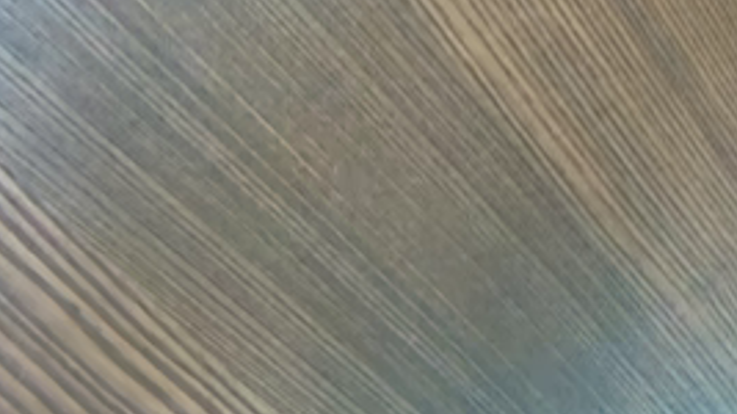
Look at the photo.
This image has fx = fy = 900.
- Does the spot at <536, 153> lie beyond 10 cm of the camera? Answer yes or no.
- Yes.
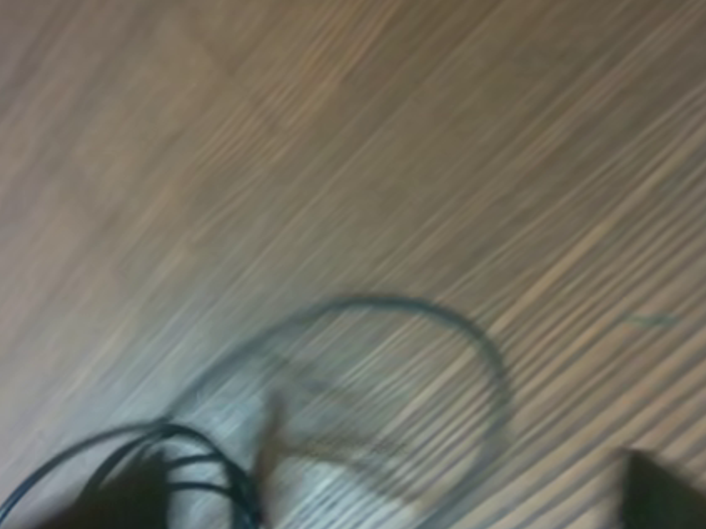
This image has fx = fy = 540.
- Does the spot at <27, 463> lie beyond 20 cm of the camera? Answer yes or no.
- Yes.
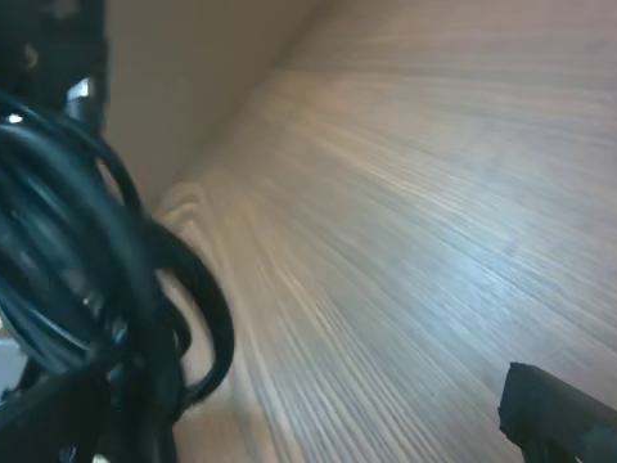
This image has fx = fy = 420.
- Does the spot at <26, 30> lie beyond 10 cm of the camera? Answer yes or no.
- Yes.
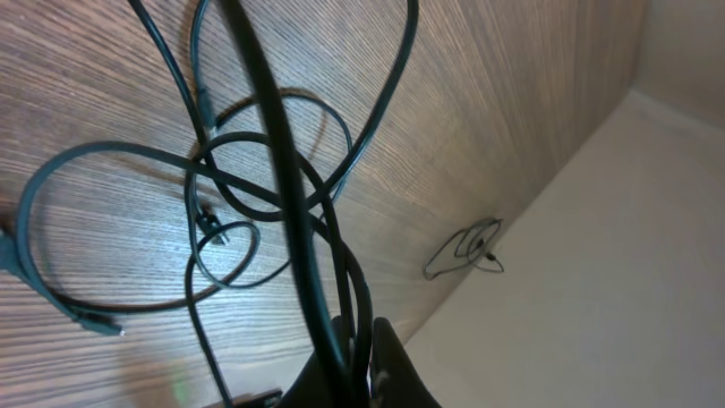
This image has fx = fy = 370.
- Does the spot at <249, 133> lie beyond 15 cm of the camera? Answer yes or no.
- Yes.
